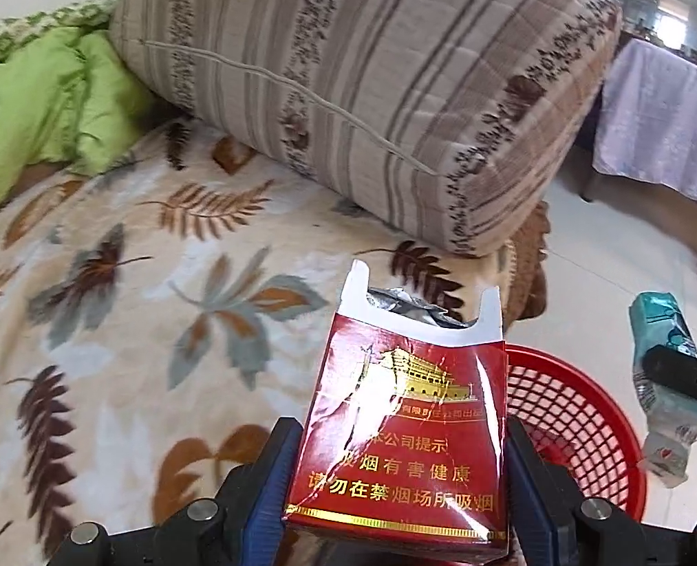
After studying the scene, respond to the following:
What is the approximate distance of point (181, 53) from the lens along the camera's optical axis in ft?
1.794

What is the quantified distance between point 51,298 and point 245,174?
1.045ft

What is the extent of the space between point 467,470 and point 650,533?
0.049m

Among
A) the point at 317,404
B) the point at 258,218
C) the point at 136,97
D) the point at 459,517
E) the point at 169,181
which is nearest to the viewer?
the point at 459,517

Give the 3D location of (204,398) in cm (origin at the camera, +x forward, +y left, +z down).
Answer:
(29.1, 10.8, 8.3)

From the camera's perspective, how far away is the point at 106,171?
553 millimetres

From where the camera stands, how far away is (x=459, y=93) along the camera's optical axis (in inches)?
13.25

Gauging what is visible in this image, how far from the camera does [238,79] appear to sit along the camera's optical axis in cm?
51.4

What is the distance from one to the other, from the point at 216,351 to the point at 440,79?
0.300 metres

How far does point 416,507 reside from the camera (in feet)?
0.295

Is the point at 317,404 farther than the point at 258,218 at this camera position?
No

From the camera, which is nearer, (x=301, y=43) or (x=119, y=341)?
(x=119, y=341)

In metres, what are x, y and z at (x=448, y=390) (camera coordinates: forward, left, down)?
(0.113, -0.028, 0.030)

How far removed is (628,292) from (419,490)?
1349 mm

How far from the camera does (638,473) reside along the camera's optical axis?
9.59 inches

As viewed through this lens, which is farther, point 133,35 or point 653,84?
point 653,84

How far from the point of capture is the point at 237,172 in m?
0.587

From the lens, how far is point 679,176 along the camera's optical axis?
51.56 inches

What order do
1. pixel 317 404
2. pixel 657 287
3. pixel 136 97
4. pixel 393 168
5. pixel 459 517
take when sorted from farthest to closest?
pixel 657 287
pixel 136 97
pixel 393 168
pixel 317 404
pixel 459 517

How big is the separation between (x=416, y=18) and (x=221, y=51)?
29.9cm

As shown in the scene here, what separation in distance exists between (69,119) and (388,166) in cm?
61.0

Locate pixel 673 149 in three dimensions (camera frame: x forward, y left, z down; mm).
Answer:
(1273, -1280, -579)

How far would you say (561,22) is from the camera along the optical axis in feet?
0.898
